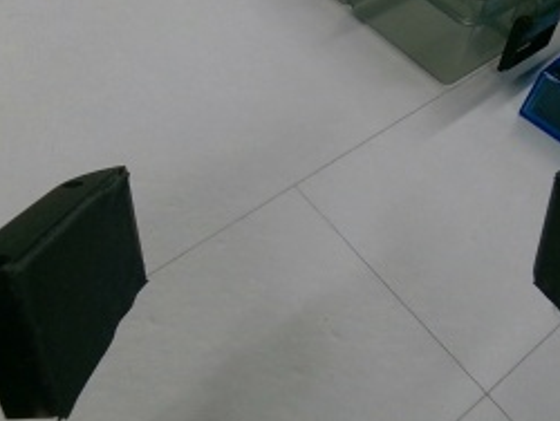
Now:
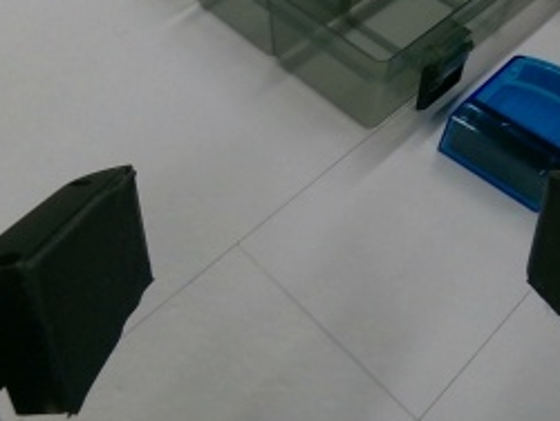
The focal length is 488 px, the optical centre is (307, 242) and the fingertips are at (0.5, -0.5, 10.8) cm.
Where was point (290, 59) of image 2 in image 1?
[365, 8]
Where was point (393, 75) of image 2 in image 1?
[486, 17]
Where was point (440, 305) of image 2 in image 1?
[516, 272]
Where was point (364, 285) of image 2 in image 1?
[431, 241]
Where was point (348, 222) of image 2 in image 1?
[417, 175]
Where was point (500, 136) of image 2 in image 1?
out of view
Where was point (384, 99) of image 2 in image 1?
[469, 49]
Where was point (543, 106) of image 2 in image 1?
out of view
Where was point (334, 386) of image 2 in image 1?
[393, 344]
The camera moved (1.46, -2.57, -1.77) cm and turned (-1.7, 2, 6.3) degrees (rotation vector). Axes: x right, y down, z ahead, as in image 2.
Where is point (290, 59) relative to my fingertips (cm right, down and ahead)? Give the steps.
Same point in image 1: (365, 8)
Lens distortion: small
Without the rotation = (365, 8) rotated by (1.7, -2, -6.3) degrees = (321, -14)
Disparity in y = -14 - 59 = -73 px
Pixels from centre = -14 - 242 = -256 px
Depth = (focal length * move down - pixels from centre * move ahead) / disparity = (488 * (-2.57) - (-256) * (-1.77)) / (-73) = (-1254.16 - 453.12) / (-73) = -1707.28 / (-73) = 23.4 cm
Right of the camera = (x - centre x) * depth / focal length = (290 - 307) * 23.4 / 488 = -0.8 cm
Down from the camera = (y - centre y) * depth / focal length = (59 - 242) * 23.4 / 488 = -8.8 cm
Offset = (right, down, depth) - fingertips = (-0.8, -8.8, 23.4) - (0.5, -0.5, 10.8) = (-1.3, -8.3, 12.6) cm
Is that point where the fingertips would close? no
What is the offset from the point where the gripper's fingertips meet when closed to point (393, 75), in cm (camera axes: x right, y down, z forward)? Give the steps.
Same point in image 1: (486, 17)
Lens distortion: small
Without the rotation = (486, 17) rotated by (1.7, -2, -6.3) degrees = (443, -16)
Disparity in y = -16 - 75 = -91 px
Pixels from centre = -16 - 242 = -258 px
Depth = (focal length * move down - pixels from centre * move ahead) / disparity = (488 * (-2.57) - (-258) * (-1.77)) / (-91) = (-1254.16 - 456.66) / (-91) = -1710.82 / (-91) = 18.8 cm
Right of the camera = (x - centre x) * depth / focal length = (393 - 307) * 18.8 / 488 = 3.3 cm
Down from the camera = (y - centre y) * depth / focal length = (75 - 242) * 18.8 / 488 = -6.4 cm
Offset = (right, down, depth) - fingertips = (3.3, -6.4, 18.8) - (0.5, -0.5, 10.8) = (2.8, -5.9, 8.0) cm
Is that point where the fingertips would close? no
